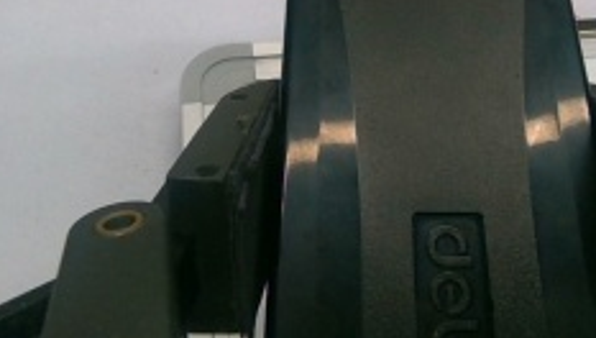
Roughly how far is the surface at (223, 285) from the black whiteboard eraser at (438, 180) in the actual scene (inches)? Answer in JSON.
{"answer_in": 1.3}
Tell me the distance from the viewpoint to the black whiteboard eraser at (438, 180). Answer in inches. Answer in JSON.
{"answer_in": 3.1}
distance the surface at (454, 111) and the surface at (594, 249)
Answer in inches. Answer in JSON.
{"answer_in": 1.1}
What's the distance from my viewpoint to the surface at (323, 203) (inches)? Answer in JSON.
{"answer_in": 3.1}
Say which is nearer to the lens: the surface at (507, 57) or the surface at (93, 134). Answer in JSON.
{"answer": "surface at (507, 57)"}
